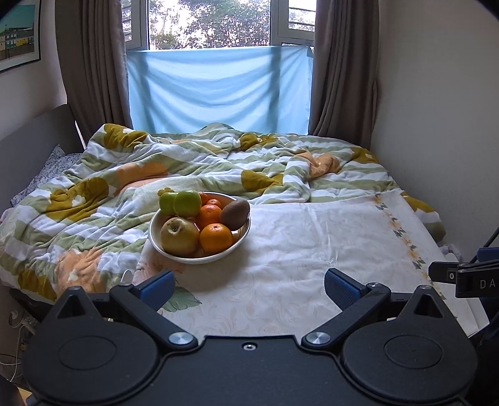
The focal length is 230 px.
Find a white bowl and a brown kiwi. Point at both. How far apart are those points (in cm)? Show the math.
White bowl: at (153, 227), depth ≈ 41.5 cm
Brown kiwi: at (234, 213), depth ≈ 40.3 cm
Difference in the image plane ≈ 15.9 cm
Depth difference = 41.5 - 40.3 = 1.2 cm
Distance = √(difference in the image plane² + depth difference²) = √(15.9² + 1.2²) = 15.9 cm
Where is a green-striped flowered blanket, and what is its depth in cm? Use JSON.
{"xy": [80, 230], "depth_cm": 69.0}
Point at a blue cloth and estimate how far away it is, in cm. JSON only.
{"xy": [248, 88], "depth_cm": 138.5}
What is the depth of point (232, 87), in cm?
137.4
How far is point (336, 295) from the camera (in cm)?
11.9
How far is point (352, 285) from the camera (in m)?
0.105
